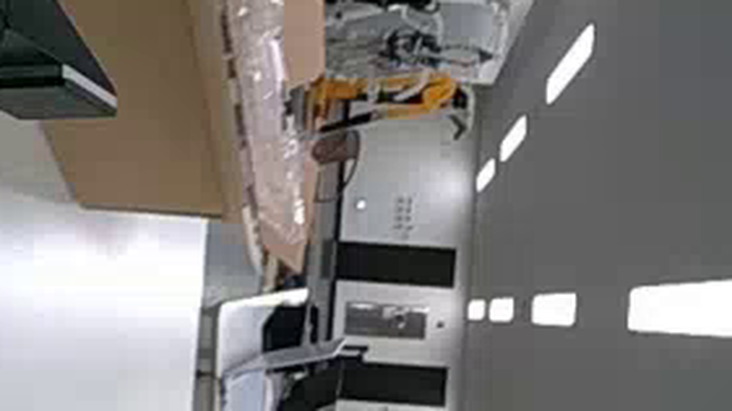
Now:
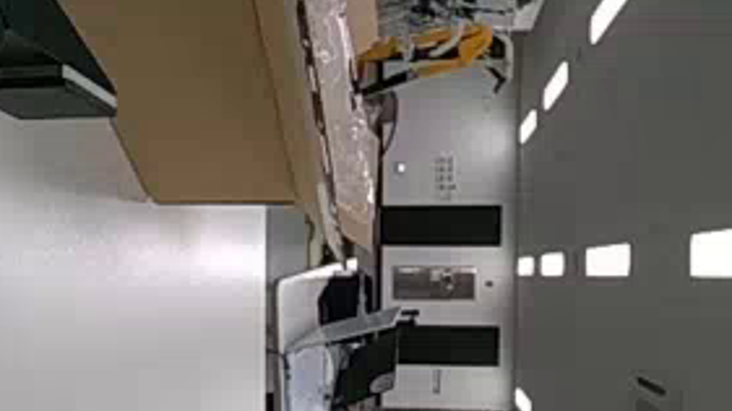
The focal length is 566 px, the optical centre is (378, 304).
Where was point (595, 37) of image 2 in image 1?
[550, 98]
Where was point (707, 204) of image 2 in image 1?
[647, 261]
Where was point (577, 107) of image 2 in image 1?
[531, 161]
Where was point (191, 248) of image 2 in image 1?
[126, 258]
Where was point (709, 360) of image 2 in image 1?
[644, 410]
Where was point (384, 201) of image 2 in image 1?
[341, 236]
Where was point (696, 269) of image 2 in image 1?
[634, 322]
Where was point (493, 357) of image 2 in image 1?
[440, 398]
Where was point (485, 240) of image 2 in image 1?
[439, 282]
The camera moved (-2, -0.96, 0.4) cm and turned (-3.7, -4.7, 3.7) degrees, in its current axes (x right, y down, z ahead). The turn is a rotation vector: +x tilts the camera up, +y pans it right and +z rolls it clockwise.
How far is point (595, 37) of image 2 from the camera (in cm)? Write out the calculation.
In image 1: (550, 98)
Lens distortion: small
Without the rotation = (550, 98) rotated by (3.7, 4.7, -3.7) degrees = (592, 36)
Shift in x = 592 − 595 = -3 px, too small to triangulate
Estimated depth ≈ 553.3 cm
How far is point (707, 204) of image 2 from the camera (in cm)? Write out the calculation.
In image 1: (647, 261)
Lens distortion: small
Without the rotation = (647, 261) rotated by (3.7, 4.7, -3.7) degrees = (704, 201)
Shift in x = 704 − 707 = -3 px, too small to triangulate
Estimated depth ≈ 340.6 cm
